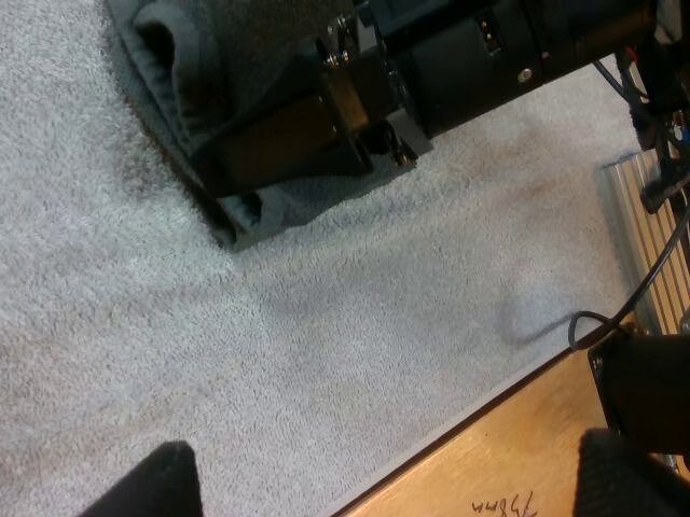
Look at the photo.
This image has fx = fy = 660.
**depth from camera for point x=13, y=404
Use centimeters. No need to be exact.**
The z-distance from the camera to point x=13, y=404 is 28 cm.

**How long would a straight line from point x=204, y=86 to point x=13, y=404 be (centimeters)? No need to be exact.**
The distance of point x=204, y=86 from point x=13, y=404 is about 17 cm.

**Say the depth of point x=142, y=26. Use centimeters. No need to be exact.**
The range from the camera to point x=142, y=26 is 32 cm.

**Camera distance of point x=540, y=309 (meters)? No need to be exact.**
From the viewpoint of this photo, point x=540, y=309 is 0.51 m away.

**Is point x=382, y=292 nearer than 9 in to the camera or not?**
no

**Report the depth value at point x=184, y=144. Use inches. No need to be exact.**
Measured from the camera, point x=184, y=144 is 13 in away.

